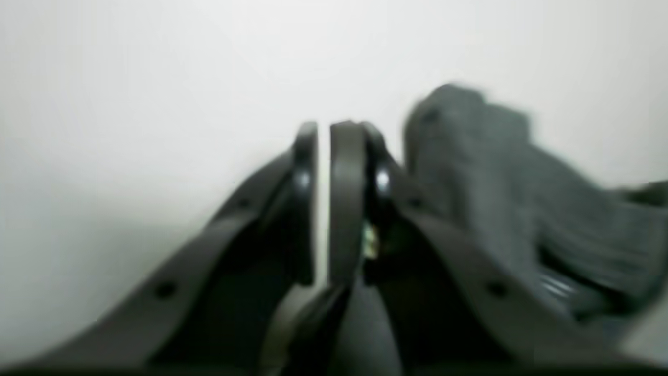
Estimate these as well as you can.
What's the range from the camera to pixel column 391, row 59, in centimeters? I'd say 16.3 centimeters.
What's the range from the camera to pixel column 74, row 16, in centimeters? I'd say 13.3 centimeters.
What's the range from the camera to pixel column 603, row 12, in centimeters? I'd say 17.7 centimeters.
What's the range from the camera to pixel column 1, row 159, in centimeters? I'd say 14.6 centimeters.
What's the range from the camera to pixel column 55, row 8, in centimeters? I'd say 13.1 centimeters.
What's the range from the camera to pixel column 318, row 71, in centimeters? I'd say 15.9 centimeters.
